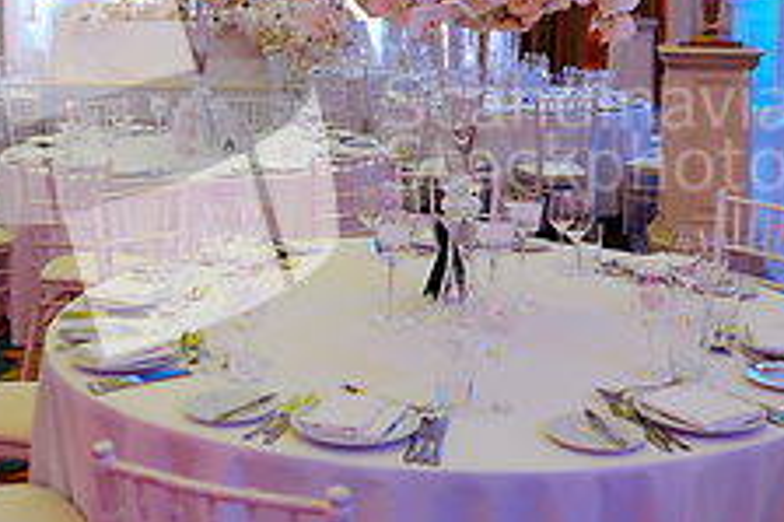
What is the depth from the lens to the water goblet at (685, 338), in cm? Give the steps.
Edge pixels: (687, 286), (687, 382)
True size across the view: about 19.5 cm
Apparent size = 382 - 286 = 96 px
Focal length: about 1100 px
Distance = focal length * true size / apparent size = 1100 * 19.5 / 96 = 223.4 cm
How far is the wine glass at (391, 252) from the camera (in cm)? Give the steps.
Edge pixels: (393, 215), (393, 323)
True size across the view: about 25.4 cm
Apparent size = 323 - 215 = 108 px
Distance = focal length * true size / apparent size = 1100 * 25.4 / 108 = 258.7 cm
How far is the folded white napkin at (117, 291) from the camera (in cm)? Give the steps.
Edge pixels: (84, 296), (157, 291)
True size across the view: about 17.9 cm
Apparent size = sqrt((157 - 84)^2 + (296 - 291)^2) = 73 px
Distance = focal length * true size / apparent size = 1100 * 17.9 / 73 = 269.7 cm
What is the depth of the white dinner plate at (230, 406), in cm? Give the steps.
Edge pixels: (184, 412), (277, 399)
True size across the view: about 17.1 cm
Apparent size = sqrt((277 - 184)^2 + (412 - 399)^2) = 94 px
Distance = focal length * true size / apparent size = 1100 * 17.1 / 94 = 200.1 cm
